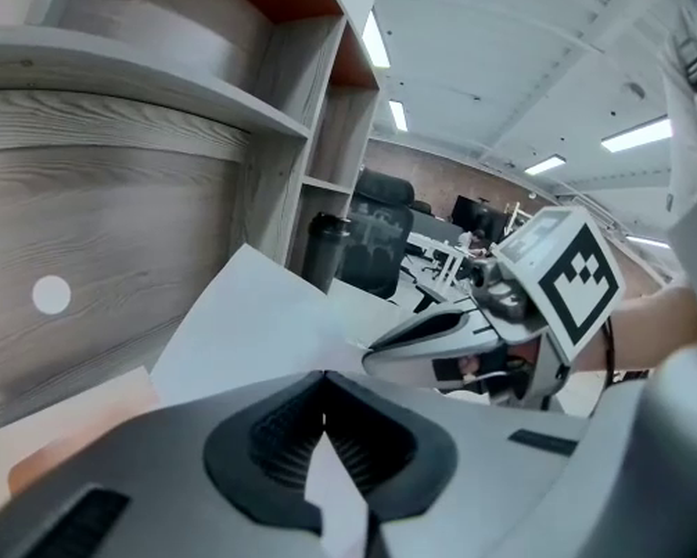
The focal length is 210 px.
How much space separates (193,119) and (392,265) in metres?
1.14

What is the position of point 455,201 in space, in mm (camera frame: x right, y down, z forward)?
(2520, -1776, 4497)

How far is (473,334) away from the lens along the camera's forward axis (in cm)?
12.9

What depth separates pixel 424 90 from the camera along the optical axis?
97.39 inches

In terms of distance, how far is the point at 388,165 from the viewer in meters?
4.73

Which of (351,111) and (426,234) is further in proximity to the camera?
(426,234)

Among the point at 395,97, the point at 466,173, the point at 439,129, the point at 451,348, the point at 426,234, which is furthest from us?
the point at 466,173

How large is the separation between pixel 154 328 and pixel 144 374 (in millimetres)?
157

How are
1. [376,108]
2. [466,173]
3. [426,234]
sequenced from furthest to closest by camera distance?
[466,173] > [426,234] > [376,108]

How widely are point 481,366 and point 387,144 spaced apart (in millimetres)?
5650

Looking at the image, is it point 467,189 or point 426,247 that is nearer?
point 426,247

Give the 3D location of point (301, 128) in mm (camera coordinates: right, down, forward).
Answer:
(-59, -203, 236)

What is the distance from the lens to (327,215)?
1.396 feet

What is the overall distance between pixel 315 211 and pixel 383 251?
0.68m

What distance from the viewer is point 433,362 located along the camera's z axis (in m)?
0.13

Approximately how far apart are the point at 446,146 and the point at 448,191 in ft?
3.49

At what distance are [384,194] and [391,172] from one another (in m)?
4.37

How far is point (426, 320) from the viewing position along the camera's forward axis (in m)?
0.19

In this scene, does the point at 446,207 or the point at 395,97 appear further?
the point at 446,207

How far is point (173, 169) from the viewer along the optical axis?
0.20 m

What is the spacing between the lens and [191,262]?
0.30m

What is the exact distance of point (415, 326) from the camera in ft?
0.61

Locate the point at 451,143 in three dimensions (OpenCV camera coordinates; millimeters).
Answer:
(2382, -3008, 4007)
